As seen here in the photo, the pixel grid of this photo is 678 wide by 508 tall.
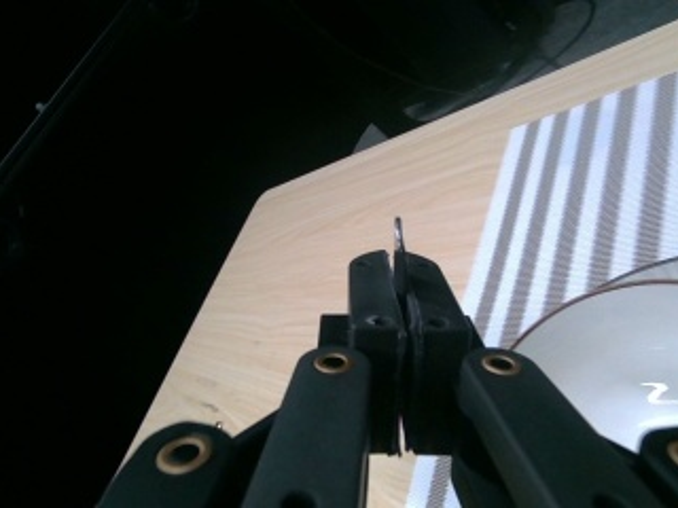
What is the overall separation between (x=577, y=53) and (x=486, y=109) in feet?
3.994

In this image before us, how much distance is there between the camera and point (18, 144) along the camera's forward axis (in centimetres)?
102.5

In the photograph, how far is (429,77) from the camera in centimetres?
154.7

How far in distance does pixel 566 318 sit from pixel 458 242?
18.0cm

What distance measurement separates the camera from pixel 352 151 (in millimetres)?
1623

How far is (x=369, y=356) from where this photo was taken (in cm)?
7.9

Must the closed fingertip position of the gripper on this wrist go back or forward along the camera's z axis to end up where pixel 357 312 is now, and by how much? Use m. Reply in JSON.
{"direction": "back", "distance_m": 0.028}

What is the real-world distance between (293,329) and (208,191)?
37.53 inches

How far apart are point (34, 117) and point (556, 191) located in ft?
3.819

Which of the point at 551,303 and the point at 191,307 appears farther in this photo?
the point at 191,307

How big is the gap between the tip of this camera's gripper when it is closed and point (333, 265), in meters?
0.362

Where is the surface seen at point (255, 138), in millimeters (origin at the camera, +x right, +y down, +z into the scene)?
(-257, -356, 1420)

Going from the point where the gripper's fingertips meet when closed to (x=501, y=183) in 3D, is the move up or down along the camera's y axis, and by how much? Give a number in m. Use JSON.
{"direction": "up", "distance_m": 0.061}

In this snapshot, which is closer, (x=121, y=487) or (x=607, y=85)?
(x=121, y=487)

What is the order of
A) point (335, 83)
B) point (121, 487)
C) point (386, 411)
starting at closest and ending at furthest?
point (121, 487) < point (386, 411) < point (335, 83)

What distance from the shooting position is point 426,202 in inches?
16.09

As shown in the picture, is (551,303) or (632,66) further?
(632,66)

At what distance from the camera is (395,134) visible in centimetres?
168.2

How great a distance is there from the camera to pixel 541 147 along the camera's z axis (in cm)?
33.8

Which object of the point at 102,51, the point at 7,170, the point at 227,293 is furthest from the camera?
the point at 102,51

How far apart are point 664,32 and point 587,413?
0.278 meters

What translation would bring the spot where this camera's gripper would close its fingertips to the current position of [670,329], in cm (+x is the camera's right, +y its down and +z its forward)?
(10.3, 1.9, 4.3)

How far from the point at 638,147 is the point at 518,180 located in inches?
3.17

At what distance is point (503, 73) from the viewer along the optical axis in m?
1.536

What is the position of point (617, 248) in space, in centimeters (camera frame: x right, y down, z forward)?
(15.4, -0.3, 25.2)

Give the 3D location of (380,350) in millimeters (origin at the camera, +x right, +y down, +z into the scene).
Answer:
(7, 16, 79)

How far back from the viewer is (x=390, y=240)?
0.422m
